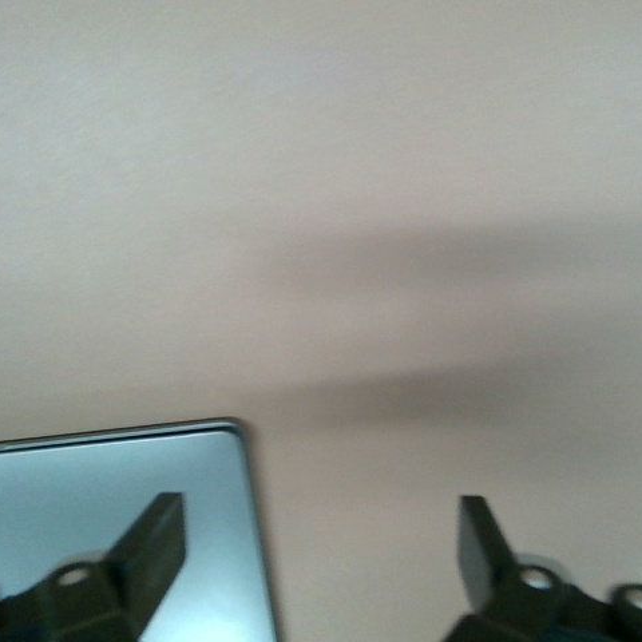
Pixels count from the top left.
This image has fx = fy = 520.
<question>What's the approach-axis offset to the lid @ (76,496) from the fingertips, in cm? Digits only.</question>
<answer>12.0</answer>
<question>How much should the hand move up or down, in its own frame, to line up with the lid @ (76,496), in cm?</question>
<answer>5.2 down</answer>
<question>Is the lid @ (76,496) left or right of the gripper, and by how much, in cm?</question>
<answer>14.7 to the left</answer>
